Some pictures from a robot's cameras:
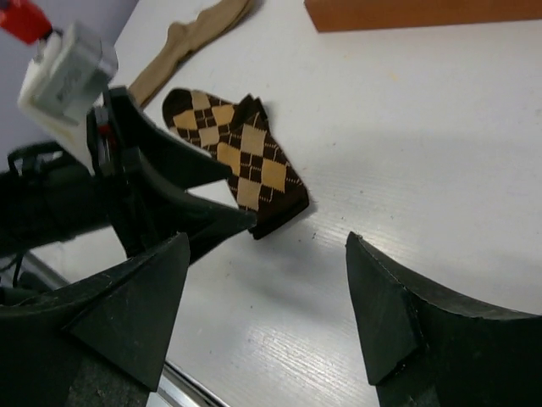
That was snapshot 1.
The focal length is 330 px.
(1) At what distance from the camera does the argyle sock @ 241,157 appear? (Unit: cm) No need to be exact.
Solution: 41 cm
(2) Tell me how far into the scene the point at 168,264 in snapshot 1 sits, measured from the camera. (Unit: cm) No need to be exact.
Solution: 12 cm
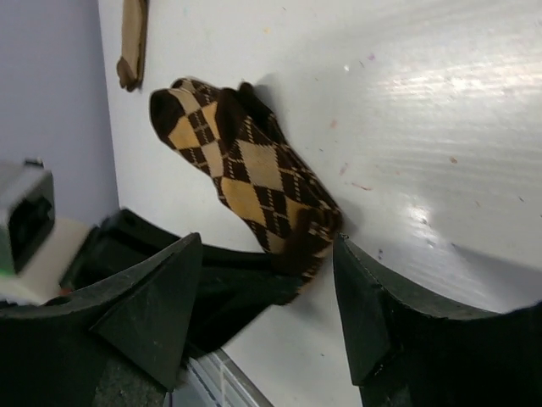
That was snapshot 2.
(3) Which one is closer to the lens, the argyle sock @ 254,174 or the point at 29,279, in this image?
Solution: the point at 29,279
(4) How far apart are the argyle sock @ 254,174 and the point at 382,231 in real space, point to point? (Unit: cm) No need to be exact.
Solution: 10 cm
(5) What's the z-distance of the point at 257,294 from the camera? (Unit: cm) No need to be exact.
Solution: 21 cm
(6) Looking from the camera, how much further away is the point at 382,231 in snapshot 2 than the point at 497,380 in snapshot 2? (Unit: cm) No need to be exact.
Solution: 14 cm
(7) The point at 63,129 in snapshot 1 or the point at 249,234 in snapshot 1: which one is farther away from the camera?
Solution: the point at 249,234 in snapshot 1
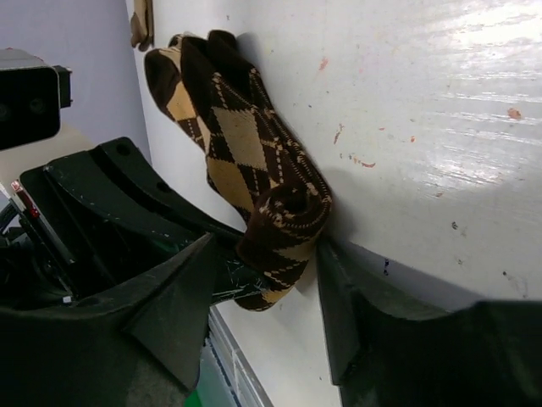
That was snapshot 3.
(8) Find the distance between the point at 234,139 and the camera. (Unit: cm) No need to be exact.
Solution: 18 cm
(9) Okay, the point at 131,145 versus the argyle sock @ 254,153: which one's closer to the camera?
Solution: the argyle sock @ 254,153
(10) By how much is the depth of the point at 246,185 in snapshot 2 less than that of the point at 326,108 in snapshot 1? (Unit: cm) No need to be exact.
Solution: 14 cm
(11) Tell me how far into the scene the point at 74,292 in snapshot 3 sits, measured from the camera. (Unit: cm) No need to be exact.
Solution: 17 cm
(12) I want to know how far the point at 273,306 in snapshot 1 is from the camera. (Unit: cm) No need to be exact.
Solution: 33 cm
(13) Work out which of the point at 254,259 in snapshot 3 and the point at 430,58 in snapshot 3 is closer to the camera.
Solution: the point at 430,58 in snapshot 3
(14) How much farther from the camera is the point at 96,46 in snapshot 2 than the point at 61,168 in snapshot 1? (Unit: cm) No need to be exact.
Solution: 44 cm
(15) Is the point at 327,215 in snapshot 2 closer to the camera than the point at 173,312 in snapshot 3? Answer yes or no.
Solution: no
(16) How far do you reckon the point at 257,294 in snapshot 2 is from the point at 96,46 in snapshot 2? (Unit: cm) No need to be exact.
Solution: 67 cm
